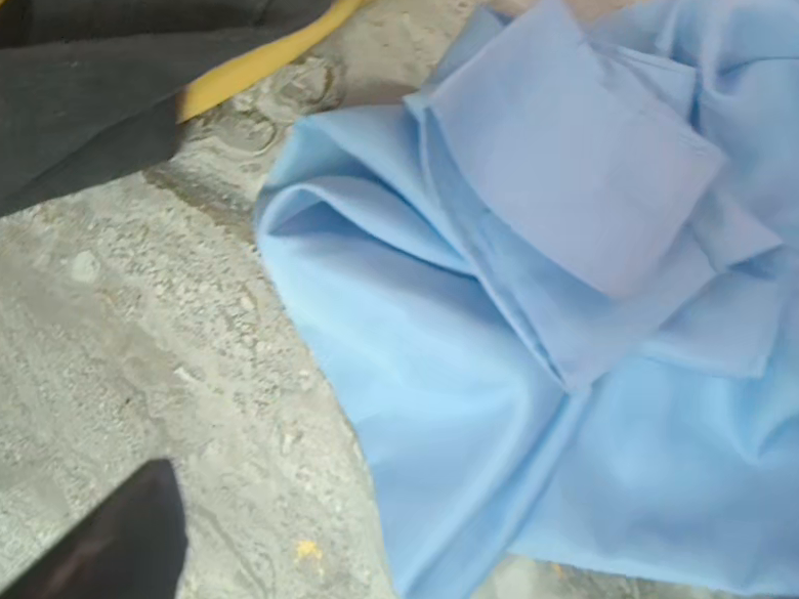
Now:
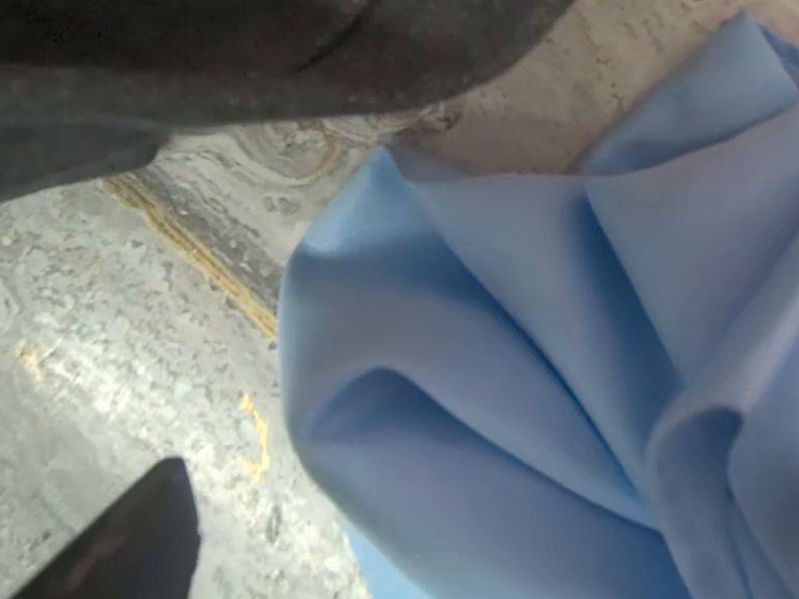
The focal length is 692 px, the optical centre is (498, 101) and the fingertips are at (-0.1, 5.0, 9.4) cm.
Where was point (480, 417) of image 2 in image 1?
[358, 215]
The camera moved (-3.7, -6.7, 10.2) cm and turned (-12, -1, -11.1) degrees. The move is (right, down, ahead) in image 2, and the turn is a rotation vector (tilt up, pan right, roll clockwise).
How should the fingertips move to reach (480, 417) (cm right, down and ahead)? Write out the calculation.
Match in image 1: (358, 215)
Lens distortion: small
Without the rotation = (358, 215) rotated by (12, 1, 11.1) degrees = (366, 42)
Shift in y = 42 - 417 = -375 px
Pixels from centre = 42 - 101 = -59 px
Depth = (focal length * move down - pixels from centre * move ahead) / shift = (692 * (-6.7) - (-59) * 10.2) / (-375) = (-4636.4 - (-601.8)) / (-375) = -4034.6 / (-375) = 10.8 cm
Right of the camera ~ -0.3 cm
Down from the camera ~ 4.6 cm
Offset = (right, down, depth) - fingertips = (-0.3, 4.6, 10.8) - (-0.1, 5.0, 9.4) = (-0.2, -0.4, 1.4) cm
Would the fingertips close on that exact spot? maybe
